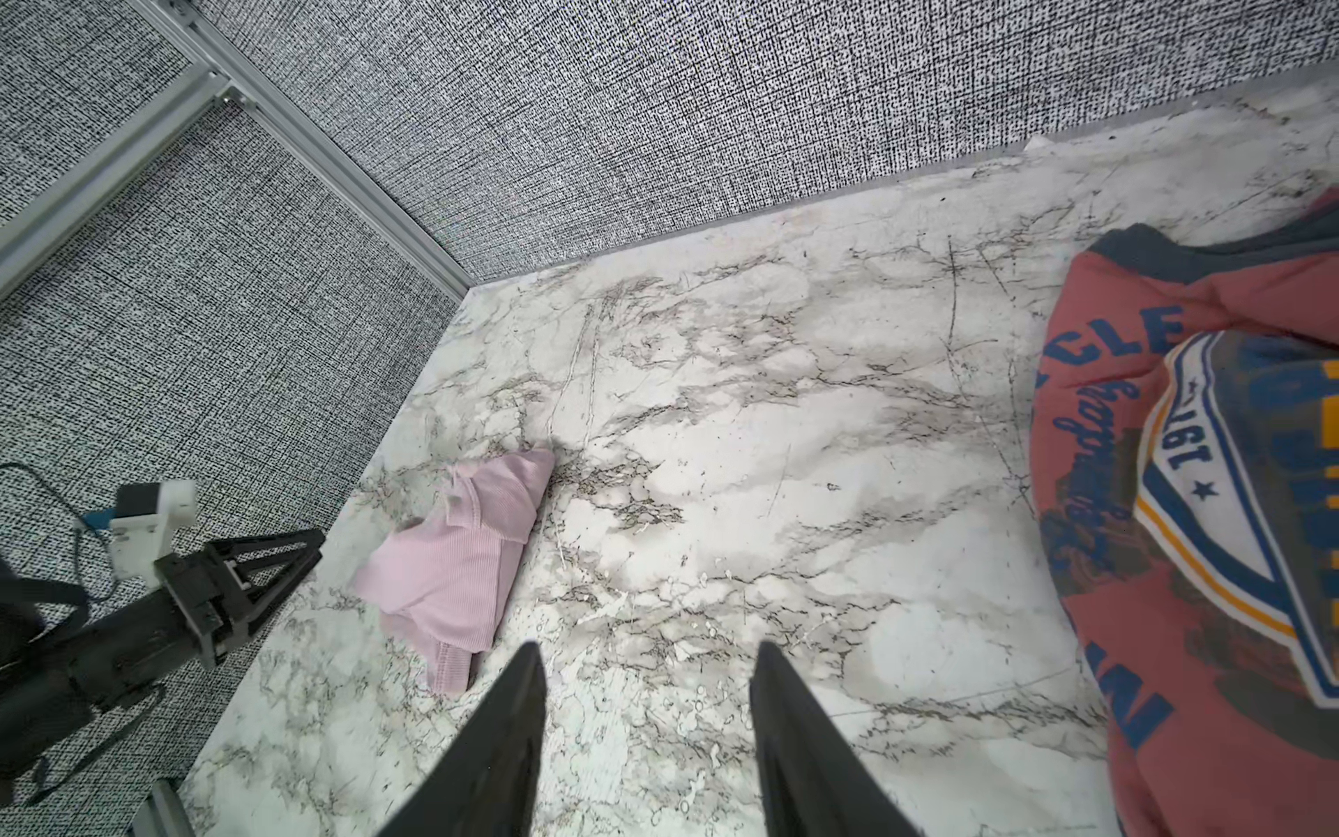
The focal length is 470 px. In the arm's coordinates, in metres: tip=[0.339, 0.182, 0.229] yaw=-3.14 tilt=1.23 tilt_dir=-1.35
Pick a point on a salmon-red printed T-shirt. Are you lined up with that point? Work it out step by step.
Salmon-red printed T-shirt: pixel (1194, 508)
Going straight down, the gripper lands at: (863, 759)
Offset right in the picture: about 0.150 m
Offset up in the picture: about 0.062 m
Picture right, in the arm's axes = (cos(yaw), sin(yaw)) = (cos(-3.14), sin(-3.14)) = (-1.000, -0.002)
Picture up, in the arm's axes = (-sin(yaw), cos(yaw)) = (0.002, -1.000)
Move = offset right * picture right + offset up * picture up = 0.150 * (-1.000, -0.002) + 0.062 * (0.002, -1.000) = (-0.150, -0.062) m
Goal = tip + move = (0.339, 0.182) + (-0.150, -0.062) = (0.189, 0.120) m
Distance to move = sqrt((-0.150)^2 + (-0.062)^2) = 0.162 m
Lined up (within 0.02 m)? 0.162 >= 0.02, so no
